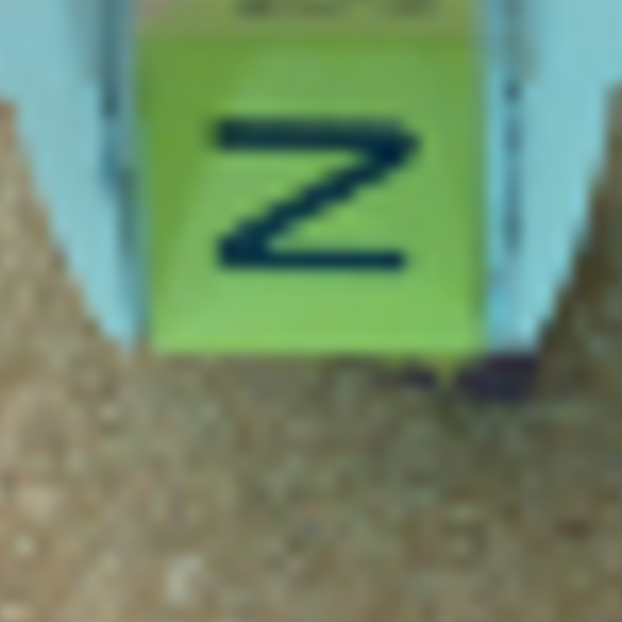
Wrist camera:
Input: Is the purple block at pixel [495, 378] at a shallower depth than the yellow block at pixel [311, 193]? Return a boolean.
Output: False
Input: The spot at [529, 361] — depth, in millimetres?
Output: 243
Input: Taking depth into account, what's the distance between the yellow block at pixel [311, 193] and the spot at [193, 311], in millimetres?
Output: 17
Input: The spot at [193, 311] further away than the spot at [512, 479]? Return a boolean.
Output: False
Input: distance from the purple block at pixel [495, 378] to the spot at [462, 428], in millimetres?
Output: 15
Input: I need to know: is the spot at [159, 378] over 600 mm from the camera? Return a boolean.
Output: False
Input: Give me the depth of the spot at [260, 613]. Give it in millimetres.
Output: 254
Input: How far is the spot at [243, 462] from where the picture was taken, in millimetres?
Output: 261
